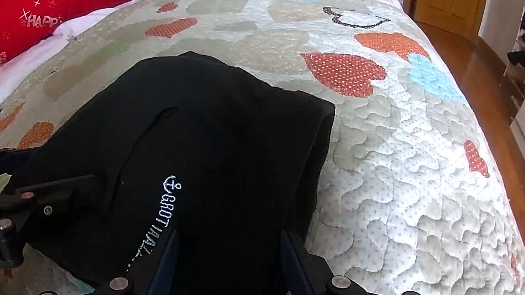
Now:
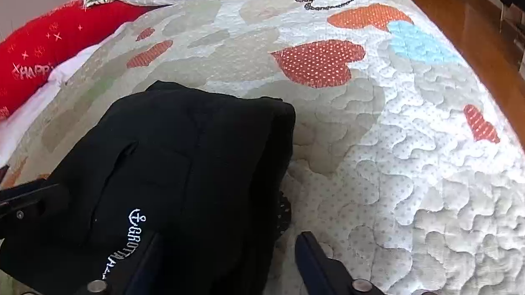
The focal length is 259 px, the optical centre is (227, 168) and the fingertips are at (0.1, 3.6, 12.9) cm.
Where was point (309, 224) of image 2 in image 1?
[333, 211]
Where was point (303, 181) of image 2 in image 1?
[328, 173]
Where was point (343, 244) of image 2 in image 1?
[362, 233]
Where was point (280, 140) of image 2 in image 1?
[322, 136]
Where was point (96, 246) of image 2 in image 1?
[120, 214]
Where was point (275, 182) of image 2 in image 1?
[315, 171]
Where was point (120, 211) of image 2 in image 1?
[152, 177]
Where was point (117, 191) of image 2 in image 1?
[150, 154]
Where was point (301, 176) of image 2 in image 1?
[327, 168]
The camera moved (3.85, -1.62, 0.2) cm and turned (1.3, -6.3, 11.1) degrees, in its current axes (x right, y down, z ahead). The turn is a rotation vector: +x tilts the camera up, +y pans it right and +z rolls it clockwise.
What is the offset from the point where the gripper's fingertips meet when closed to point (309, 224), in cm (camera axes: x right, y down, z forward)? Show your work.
Same point in image 1: (333, 211)
Lens distortion: small
Without the rotation = (333, 211) rotated by (-1.3, 6.3, -11.1) degrees = (376, 194)
Shift in x = 376 - 309 = 67 px
Pixels from centre = 376 - 227 = 149 px
Depth = (focal length × move right - pixels from centre × move ahead) / shift = (259 × 3.85 - 149 × 0.2) / 67 = (997.15 - 29.8) / 67 = 967.35 / 67 = 14.4 cm
Right of the camera ≈ 4.8 cm
Down from the camera ≈ 3.3 cm
From the fingertips = (right, down, depth) - fingertips = (4.8, 3.3, 14.4) - (0.1, 3.6, 12.9) = (4.7, -0.3, 1.5) cm
Between the fingers? no
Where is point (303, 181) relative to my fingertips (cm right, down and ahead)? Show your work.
Same point in image 1: (328, 173)
Lens distortion: small
Without the rotation = (328, 173) rotated by (-1.3, 6.3, -11.1) degrees = (362, 156)
Shift in x = 362 - 303 = 59 px
Pixels from centre = 362 - 227 = 135 px
Depth = (focal length × move right - pixels from centre × move ahead) / shift = (259 × 3.85 - 135 × 0.2) / 59 = (997.15 - 27) / 59 = 970.15 / 59 = 16.4 cm
Right of the camera = (x - centre x) × depth / focal length = (303 - 227) × 16.4 / 259 = 4.8 cm
Down from the camera = (y - centre y) × depth / focal length = (181 - 168) × 16.4 / 259 = 0.8 cm
From the fingertips = (right, down, depth) - fingertips = (4.8, 0.8, 16.4) - (0.1, 3.6, 12.9) = (4.7, -2.8, 3.5) cm
Between the fingers? no
